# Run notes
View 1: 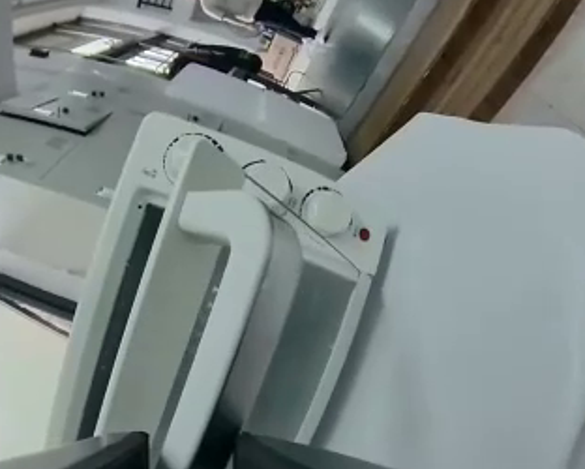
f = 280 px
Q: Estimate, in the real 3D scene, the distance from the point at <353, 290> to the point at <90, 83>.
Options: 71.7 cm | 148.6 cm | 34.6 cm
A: 148.6 cm
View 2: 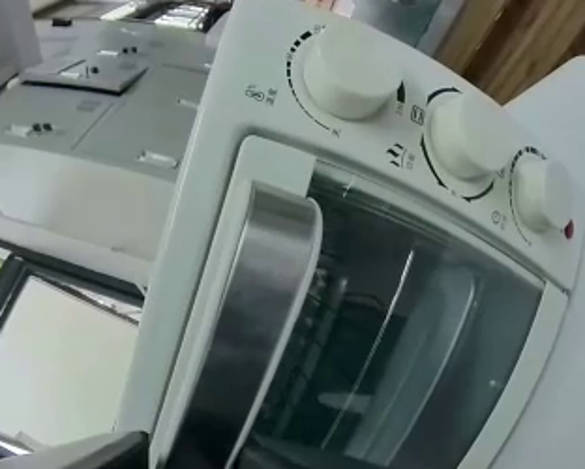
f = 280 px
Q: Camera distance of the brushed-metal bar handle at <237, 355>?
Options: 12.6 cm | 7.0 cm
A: 7.0 cm
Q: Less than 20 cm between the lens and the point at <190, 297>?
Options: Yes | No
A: Yes
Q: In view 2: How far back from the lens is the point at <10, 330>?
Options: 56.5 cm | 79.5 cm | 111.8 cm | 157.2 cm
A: 79.5 cm
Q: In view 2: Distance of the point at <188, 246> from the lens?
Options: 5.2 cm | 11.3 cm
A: 11.3 cm
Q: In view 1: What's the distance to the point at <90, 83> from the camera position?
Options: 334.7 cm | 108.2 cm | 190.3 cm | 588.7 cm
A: 108.2 cm
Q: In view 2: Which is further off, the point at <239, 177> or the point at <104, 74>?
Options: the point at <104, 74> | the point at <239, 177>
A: the point at <104, 74>
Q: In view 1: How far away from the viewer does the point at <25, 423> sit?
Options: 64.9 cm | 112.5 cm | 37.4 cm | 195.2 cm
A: 64.9 cm
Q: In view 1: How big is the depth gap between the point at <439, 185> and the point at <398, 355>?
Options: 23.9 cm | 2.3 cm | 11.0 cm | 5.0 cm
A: 5.0 cm
